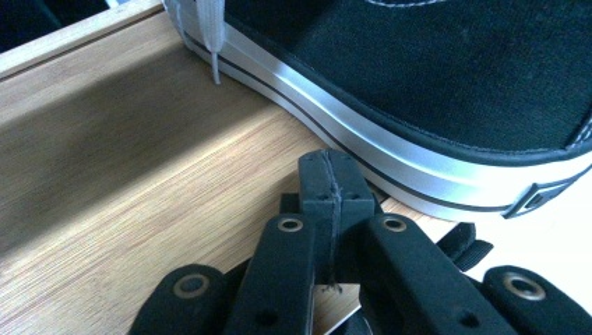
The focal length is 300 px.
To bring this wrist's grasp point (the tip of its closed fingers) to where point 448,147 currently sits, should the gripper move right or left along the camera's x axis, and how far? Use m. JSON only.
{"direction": "right", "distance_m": 0.029}

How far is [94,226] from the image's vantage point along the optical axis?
4.50 inches

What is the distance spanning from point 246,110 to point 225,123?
0.037 feet

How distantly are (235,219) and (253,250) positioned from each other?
0.014 meters

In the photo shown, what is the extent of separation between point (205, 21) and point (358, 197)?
0.311 feet

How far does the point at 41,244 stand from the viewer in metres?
0.112

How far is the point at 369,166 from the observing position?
8.7cm

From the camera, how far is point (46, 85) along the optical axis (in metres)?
0.164

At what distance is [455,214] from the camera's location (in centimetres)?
8.6

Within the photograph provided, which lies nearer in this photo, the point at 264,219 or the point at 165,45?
the point at 264,219

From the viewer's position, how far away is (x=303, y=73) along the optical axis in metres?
0.103

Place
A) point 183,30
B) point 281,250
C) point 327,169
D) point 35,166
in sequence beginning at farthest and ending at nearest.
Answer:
point 183,30 → point 35,166 → point 327,169 → point 281,250

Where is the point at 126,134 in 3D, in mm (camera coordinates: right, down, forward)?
(-78, -15, 139)

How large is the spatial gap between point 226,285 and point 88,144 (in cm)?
11.7

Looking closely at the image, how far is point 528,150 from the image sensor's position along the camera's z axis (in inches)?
2.74

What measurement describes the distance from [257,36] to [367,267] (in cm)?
8.9

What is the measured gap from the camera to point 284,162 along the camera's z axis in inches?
4.79

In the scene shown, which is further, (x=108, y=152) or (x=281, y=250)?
(x=108, y=152)

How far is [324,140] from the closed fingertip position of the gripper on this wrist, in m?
0.016

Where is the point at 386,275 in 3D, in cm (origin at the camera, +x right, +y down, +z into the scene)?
(1.9, 2.2, 6.3)

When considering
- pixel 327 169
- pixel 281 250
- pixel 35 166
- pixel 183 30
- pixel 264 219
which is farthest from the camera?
pixel 183 30

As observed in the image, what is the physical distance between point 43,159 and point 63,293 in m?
0.067

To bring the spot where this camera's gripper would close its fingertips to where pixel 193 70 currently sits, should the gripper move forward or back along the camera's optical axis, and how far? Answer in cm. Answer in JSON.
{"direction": "forward", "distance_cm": 4.8}

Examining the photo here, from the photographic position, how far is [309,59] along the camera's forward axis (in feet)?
0.332

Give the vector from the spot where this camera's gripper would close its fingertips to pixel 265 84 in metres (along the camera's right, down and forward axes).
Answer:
(-0.023, -0.037, 0.016)

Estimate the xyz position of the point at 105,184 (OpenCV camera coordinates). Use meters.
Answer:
(-0.079, 0.007, 0.124)

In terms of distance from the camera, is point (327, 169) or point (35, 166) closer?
point (327, 169)
